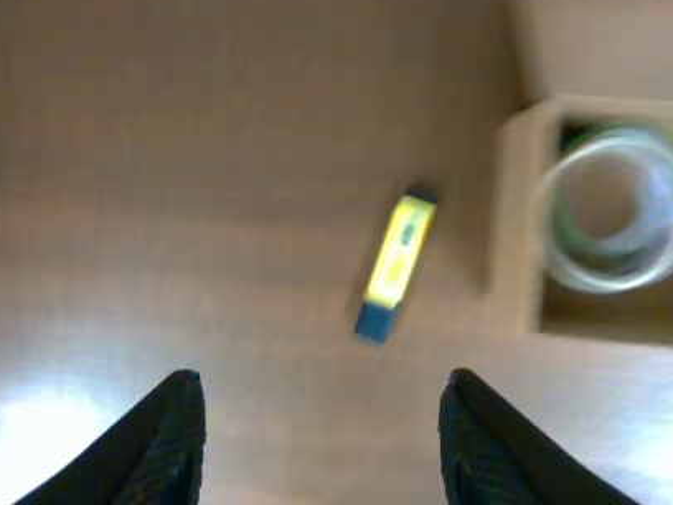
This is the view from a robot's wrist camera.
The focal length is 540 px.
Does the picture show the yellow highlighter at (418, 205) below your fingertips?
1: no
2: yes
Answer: 1
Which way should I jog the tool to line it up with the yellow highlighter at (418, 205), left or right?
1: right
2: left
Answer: 1
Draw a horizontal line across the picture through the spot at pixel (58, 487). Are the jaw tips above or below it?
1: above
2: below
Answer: 1
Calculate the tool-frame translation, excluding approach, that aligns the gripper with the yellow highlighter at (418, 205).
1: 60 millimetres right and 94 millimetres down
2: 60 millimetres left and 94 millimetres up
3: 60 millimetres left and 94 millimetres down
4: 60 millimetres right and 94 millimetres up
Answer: 1
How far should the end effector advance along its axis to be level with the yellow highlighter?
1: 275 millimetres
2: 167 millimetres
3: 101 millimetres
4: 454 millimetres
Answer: 1
